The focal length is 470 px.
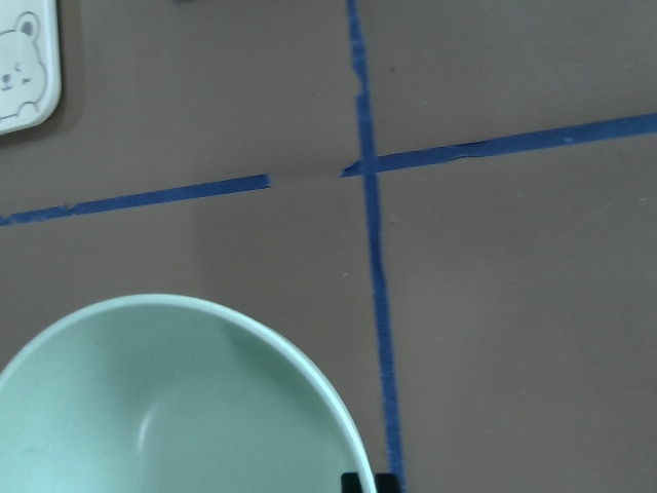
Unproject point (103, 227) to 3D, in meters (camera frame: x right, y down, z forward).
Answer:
(-0.184, -0.014, 0.386)

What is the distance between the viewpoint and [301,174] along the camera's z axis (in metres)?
0.32

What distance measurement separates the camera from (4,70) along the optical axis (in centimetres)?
42.7

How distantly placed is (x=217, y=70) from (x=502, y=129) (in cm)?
20.3

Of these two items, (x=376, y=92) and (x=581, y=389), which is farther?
(x=376, y=92)

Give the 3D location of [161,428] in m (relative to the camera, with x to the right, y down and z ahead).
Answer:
(-0.067, 0.073, 0.189)

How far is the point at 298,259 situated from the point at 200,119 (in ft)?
0.42

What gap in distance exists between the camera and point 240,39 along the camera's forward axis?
1.100 ft

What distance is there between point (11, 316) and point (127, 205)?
16.8 cm

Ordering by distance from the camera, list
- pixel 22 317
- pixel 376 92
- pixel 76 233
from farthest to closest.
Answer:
pixel 22 317 → pixel 76 233 → pixel 376 92

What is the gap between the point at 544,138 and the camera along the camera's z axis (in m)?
0.26

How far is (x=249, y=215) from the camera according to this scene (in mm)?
334

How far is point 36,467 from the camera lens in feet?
0.57

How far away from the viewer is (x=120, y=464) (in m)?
0.19

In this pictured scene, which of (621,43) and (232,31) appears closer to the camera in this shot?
(621,43)

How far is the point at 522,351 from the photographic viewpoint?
268mm

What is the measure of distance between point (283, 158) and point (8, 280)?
29.5 centimetres

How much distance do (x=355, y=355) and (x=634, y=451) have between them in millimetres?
158

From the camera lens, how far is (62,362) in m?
0.18

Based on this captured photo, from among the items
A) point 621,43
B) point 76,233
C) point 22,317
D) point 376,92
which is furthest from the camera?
point 22,317

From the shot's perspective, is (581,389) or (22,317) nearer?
(581,389)

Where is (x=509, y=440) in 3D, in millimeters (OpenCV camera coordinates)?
(103, 111, 271)
